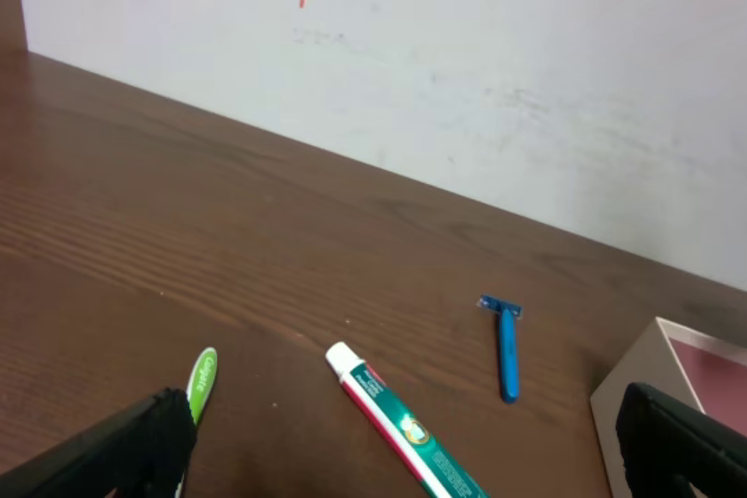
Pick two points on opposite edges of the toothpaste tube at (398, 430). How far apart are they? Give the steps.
Real span ≈ 2.1 cm
Edges: (388, 441), (414, 416)
Span in the image = √((414 − 388)² + (441 − 416)²) = 36 px
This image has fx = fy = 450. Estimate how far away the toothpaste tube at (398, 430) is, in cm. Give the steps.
Distance = focal length × real span ÷ span in the image = 450 × 2.1 ÷ 36 = 26.2 cm
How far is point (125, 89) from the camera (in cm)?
58.3
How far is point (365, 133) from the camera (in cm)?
59.4
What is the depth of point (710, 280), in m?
0.633
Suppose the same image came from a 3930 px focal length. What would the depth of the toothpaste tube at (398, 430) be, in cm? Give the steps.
Distance = focal length × real span ÷ span in the image = 3930 × 2.1 ÷ 36 = 229.2 cm
